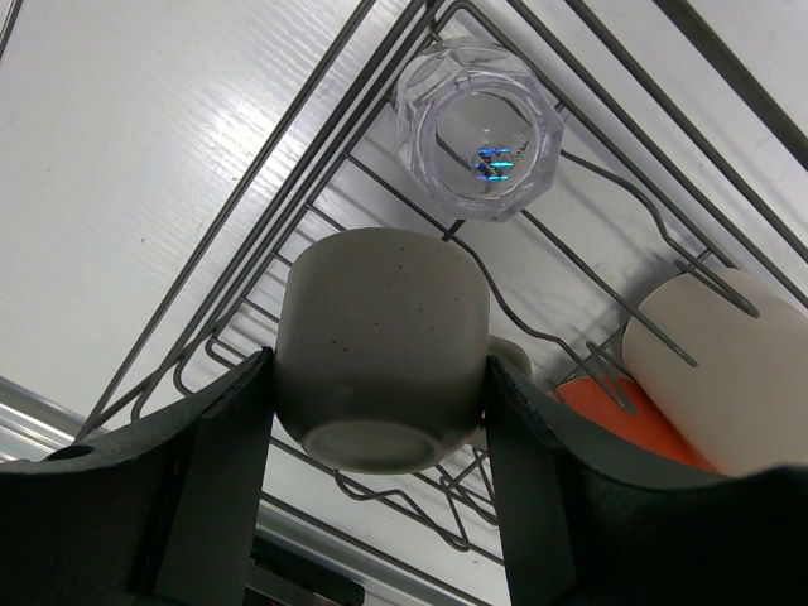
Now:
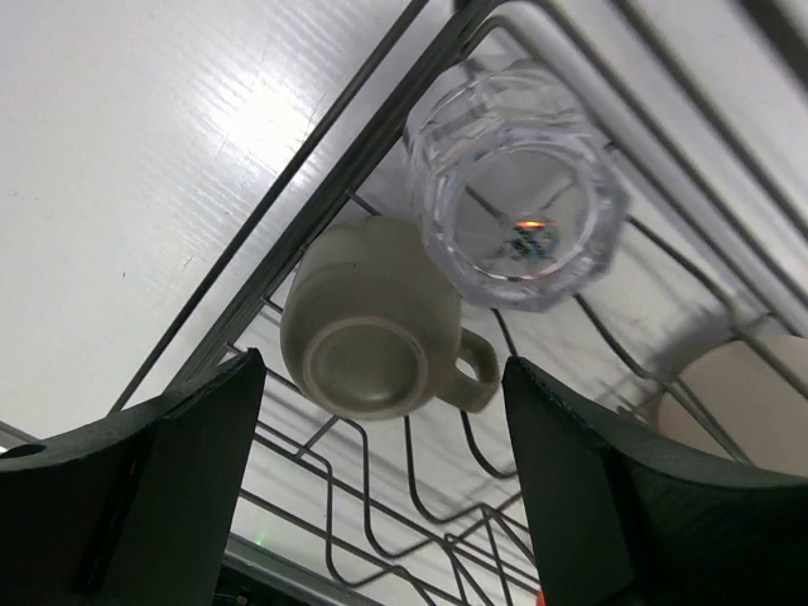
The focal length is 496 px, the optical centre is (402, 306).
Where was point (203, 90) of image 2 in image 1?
[213, 71]
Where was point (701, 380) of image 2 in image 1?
[652, 309]
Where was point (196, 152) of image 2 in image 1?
[207, 126]
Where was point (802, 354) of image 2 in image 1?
[737, 280]
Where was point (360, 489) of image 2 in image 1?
hidden
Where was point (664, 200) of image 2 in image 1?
[613, 155]
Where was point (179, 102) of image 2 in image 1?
[192, 83]
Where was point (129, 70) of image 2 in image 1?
[148, 55]
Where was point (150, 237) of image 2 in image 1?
[167, 206]
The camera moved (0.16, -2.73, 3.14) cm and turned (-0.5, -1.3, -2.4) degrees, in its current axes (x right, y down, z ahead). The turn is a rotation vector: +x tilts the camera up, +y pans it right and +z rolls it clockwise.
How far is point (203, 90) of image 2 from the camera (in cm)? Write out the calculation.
In image 1: (213, 71)
Lens distortion: small
Corrected for the turn = (213, 71) rotated by (0.5, 1.3, 2.4) degrees = (235, 60)
Disparity in x = 235 - 203 = 32 px
Pixels from centre = 235 - 402 = -167 px
Depth = (focal length · move right - pixels from centre · move ahead) / disparity = (496 · 0.16 - (-167) · 3.14) / 32 = (79.36 - (-524.38)) / 32 = 603.74 / 32 = 18.9 cm
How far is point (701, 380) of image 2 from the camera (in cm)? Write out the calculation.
In image 1: (652, 309)
Lens distortion: small
Corrected for the turn = (652, 309) rotated by (0.5, 1.3, 2.4) degrees = (666, 316)
Disparity in y = 316 - 380 = -64 px
Pixels from centre = 316 - 306 = 10 px
Depth = (focal length · move down - pixels from centre · move ahead) / disparity = (496 · (-2.73) - 10 · 3.14) / (-64) = (-1354.08 - 31.4) / (-64) = -1385.48 / (-64) = 21.6 cm
